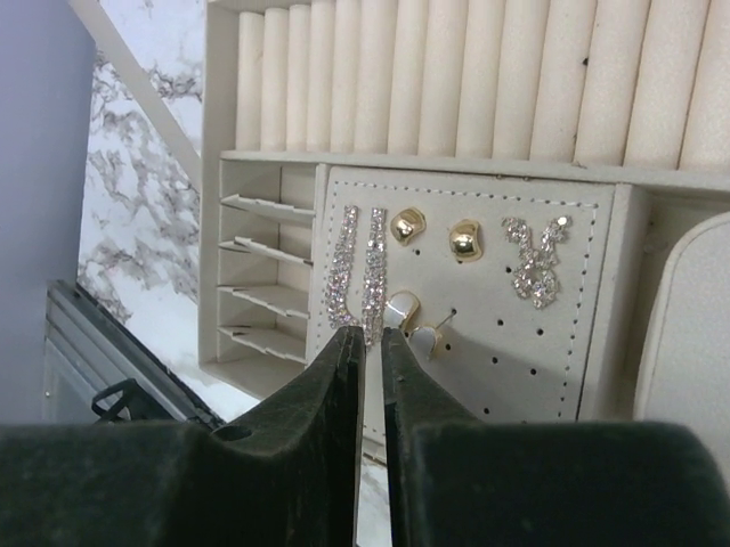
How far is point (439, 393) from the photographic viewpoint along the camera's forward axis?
9.2cm

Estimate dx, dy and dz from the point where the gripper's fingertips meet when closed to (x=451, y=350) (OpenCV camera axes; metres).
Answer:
(0.025, 0.005, 0.008)

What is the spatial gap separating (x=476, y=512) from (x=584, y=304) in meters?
0.11

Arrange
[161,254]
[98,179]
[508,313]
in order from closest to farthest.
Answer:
[508,313], [161,254], [98,179]

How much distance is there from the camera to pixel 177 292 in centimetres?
40.6

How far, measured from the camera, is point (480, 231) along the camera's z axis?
15.0cm

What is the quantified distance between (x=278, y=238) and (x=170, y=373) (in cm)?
23.5

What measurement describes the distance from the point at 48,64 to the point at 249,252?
391 millimetres

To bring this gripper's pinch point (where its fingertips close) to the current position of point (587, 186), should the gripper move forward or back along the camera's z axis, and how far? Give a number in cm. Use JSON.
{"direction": "back", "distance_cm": 2.0}

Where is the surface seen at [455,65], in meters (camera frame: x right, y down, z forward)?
(0.029, -0.067, 0.158)

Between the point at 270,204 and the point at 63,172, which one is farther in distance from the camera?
the point at 63,172

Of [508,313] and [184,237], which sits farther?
[184,237]

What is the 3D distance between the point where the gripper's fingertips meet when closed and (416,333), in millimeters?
21

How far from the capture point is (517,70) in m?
0.14

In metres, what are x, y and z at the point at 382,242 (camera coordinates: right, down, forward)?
(0.006, -0.011, 0.171)

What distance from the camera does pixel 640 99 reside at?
12.5cm

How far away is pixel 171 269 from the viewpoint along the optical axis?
1.343 feet

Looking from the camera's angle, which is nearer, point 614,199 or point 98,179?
point 614,199

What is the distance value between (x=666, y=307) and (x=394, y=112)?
10.8 cm

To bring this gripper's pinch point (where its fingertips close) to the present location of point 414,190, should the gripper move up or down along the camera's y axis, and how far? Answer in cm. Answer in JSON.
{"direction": "up", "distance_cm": 4.7}

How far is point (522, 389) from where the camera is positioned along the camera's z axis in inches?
5.63

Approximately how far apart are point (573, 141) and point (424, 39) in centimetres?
6.2

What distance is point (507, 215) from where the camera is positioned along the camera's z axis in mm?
144

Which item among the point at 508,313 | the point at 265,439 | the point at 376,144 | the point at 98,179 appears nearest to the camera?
the point at 265,439

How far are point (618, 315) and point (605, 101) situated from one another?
57 mm

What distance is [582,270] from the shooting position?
0.13 metres

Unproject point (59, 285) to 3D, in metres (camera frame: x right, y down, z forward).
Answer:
(-0.339, 0.013, 0.564)
